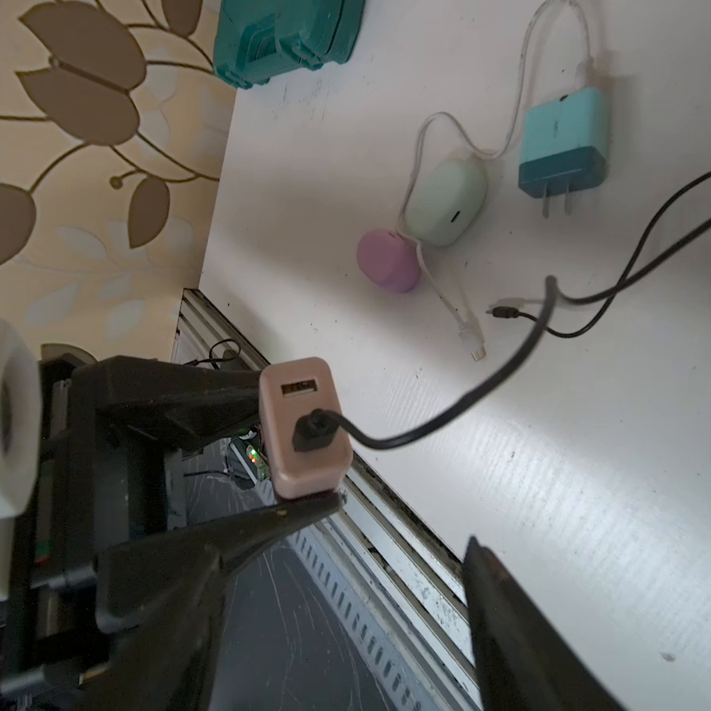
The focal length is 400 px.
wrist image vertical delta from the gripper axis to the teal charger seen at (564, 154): 79 millimetres up
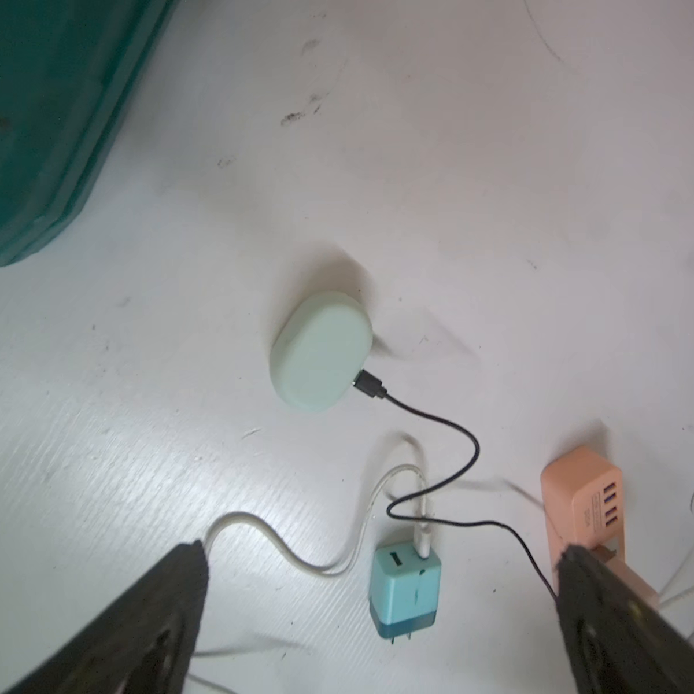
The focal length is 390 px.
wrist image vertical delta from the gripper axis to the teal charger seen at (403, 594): 147 millimetres down
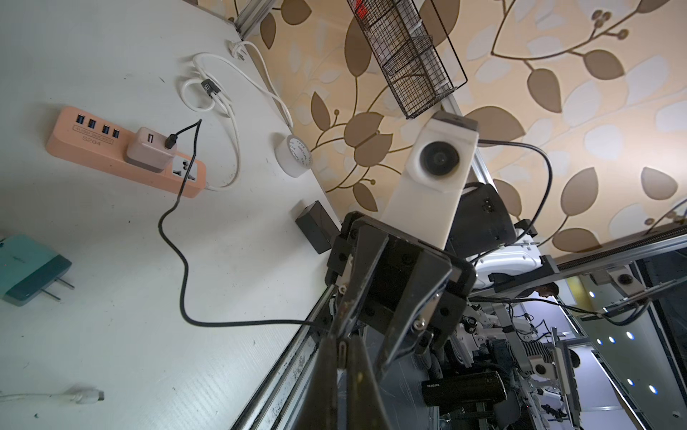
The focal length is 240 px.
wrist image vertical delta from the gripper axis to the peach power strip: 35 millimetres up
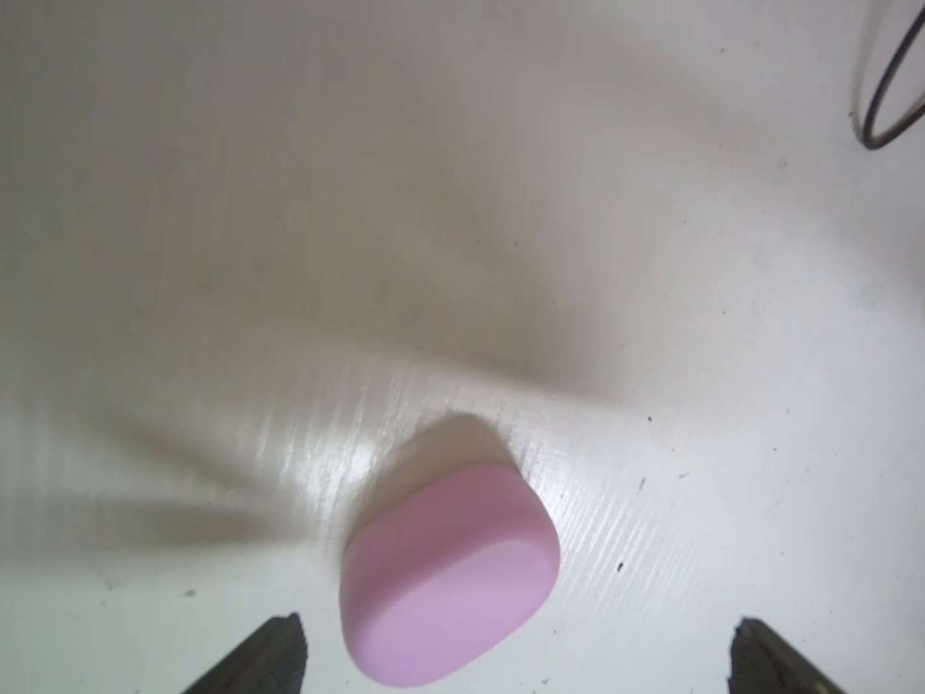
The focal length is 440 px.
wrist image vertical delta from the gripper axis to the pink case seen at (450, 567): 6 millimetres up
